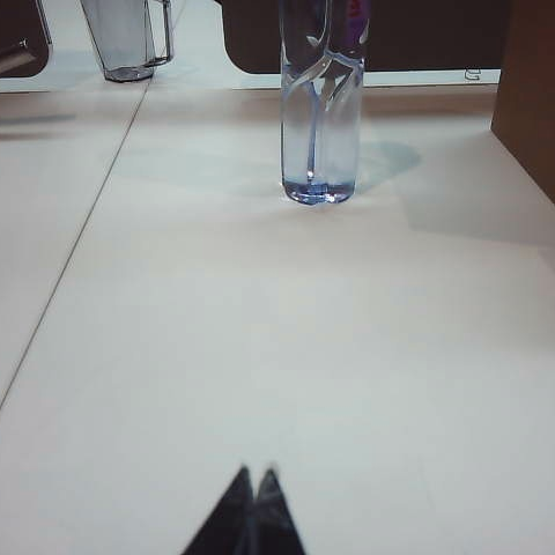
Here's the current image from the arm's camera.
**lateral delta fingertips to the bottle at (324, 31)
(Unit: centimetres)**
Looks like 2cm to the right.

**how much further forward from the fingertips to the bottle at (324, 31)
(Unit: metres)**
0.33m from the fingertips.

